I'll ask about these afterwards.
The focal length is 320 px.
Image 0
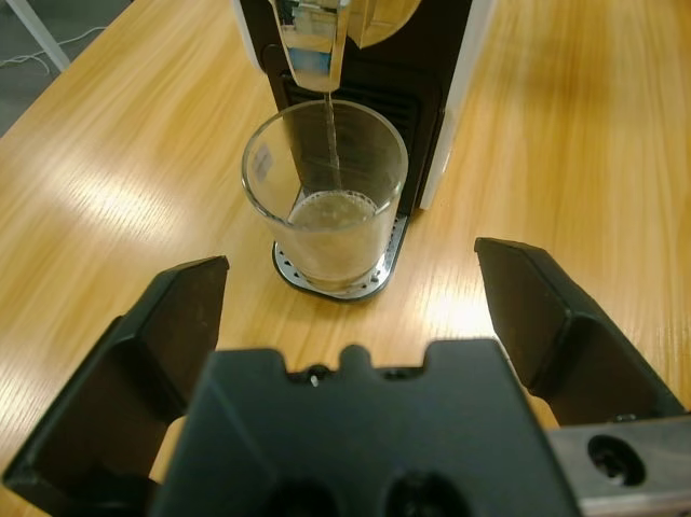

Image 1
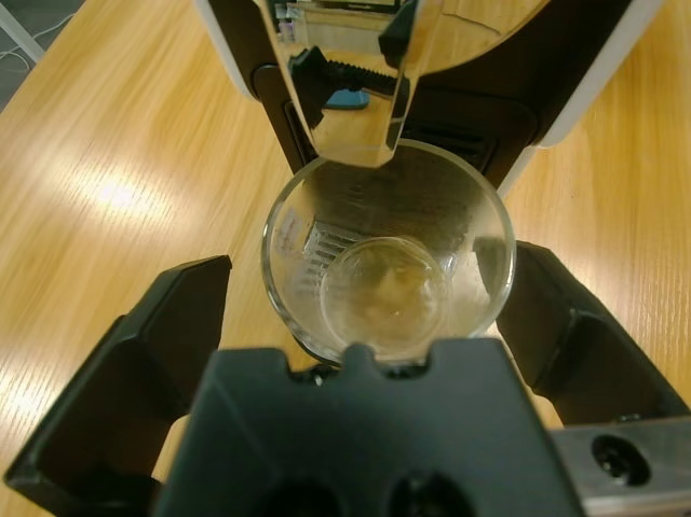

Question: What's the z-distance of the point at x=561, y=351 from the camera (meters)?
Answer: 0.080

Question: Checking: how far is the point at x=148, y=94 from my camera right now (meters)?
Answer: 0.266

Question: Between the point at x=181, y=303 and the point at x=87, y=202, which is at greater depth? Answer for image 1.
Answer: point at x=87, y=202

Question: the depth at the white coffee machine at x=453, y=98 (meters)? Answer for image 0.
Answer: 0.143

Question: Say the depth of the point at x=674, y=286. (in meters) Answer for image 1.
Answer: 0.188

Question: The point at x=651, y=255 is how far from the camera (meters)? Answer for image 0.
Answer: 0.237

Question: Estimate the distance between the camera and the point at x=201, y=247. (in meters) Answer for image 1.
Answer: 0.219

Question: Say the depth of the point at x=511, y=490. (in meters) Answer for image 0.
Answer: 0.040

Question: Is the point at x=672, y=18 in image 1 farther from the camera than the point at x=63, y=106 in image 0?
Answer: Nope

